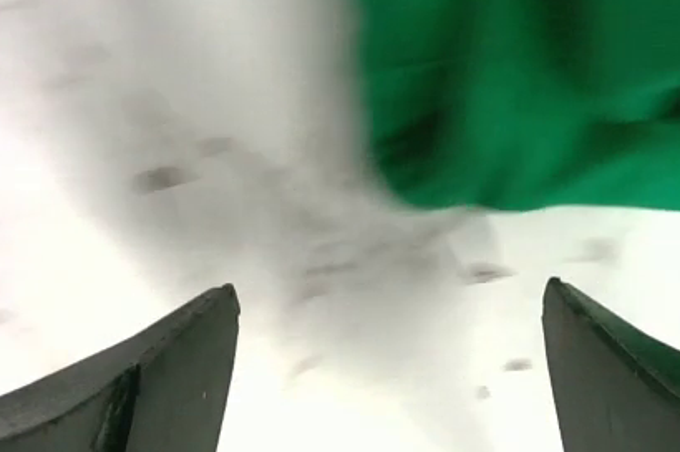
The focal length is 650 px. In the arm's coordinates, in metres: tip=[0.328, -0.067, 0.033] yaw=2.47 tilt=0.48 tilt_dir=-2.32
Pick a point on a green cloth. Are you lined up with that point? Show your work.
Green cloth: at (654, 14)
Spot straight below the gripper: (386, 256)
Gap right in the picture ≈ 0.055 m
Gap up in the picture ≈ 0.063 m
Picture right, in the arm's axes = (cos(yaw), sin(yaw)) = (cos(2.47), sin(2.47)) = (-0.783, 0.622)
Picture up, in the arm's axes = (-sin(yaw), cos(yaw)) = (-0.622, -0.783)
Move = gap right * picture right + gap up * picture up = 0.055 * (-0.783, 0.622) + 0.063 * (-0.622, -0.783) = (-0.082, -0.015) m
Target = tip + move = (0.328, -0.067) + (-0.082, -0.015) = (0.246, -0.082) m
Distance to move = sqrt((-0.082)^2 + (-0.015)^2) = 0.083 m
Lined up (within 0.02 m)? 0.083 >= 0.02, so no
